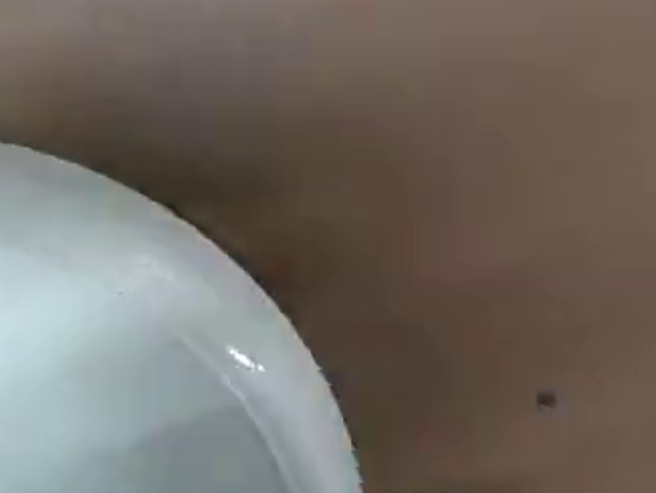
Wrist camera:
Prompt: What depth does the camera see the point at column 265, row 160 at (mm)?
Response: 166 millimetres

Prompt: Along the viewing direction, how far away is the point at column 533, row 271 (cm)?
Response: 18.3 centimetres

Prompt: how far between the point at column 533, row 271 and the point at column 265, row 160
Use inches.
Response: 2.7 inches

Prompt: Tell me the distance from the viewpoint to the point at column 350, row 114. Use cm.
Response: 16.8 centimetres

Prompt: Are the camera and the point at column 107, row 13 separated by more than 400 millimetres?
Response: No

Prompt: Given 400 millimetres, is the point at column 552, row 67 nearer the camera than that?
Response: Yes

